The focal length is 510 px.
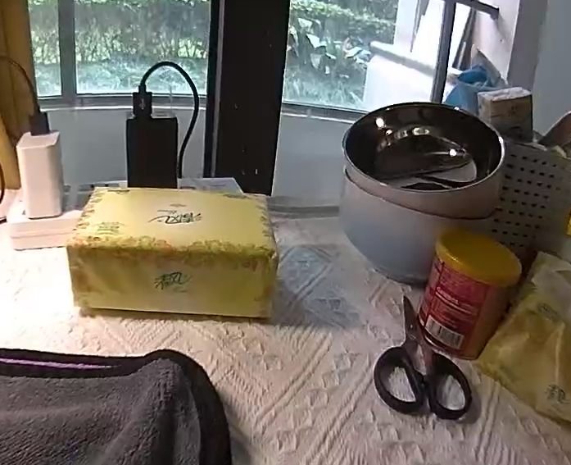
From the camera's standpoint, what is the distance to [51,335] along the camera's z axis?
0.857 ft

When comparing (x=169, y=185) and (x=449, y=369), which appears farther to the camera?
(x=169, y=185)

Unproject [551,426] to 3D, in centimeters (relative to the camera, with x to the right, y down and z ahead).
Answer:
(16.4, 10.0, 25.4)

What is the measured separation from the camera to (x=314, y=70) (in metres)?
2.37

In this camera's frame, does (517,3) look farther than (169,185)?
Yes

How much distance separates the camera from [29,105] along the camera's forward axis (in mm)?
388

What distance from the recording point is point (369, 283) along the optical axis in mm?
367

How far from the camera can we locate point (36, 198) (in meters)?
0.34

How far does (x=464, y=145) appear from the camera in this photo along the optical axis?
14.56 inches

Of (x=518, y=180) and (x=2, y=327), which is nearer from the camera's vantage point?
(x=2, y=327)

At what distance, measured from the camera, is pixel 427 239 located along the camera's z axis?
33.0 centimetres

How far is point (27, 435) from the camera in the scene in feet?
0.57

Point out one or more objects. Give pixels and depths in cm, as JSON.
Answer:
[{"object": "yellow tissue box", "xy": [174, 248], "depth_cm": 27.4}, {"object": "red can", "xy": [469, 290], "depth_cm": 28.4}]

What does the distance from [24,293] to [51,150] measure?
104mm

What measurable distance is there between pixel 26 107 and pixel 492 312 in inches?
15.19

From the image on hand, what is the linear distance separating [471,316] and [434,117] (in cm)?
16.8

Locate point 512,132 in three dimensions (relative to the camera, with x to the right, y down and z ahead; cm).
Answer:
(18.5, -8.8, 37.6)

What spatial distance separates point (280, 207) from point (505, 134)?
0.676 feet
